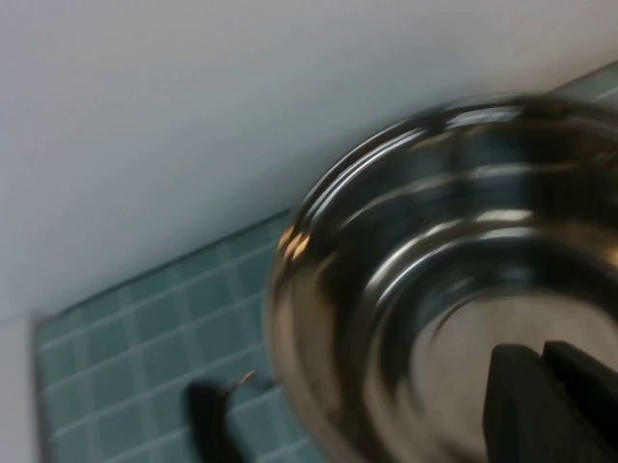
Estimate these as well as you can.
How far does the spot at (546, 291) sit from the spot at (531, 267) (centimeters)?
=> 2 centimetres
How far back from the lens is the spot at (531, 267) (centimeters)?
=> 43 centimetres
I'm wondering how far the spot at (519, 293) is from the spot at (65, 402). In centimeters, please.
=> 38 centimetres
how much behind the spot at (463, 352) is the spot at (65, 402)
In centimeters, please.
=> 8 centimetres
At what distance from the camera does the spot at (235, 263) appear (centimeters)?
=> 53 centimetres
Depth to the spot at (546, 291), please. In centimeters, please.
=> 42 centimetres
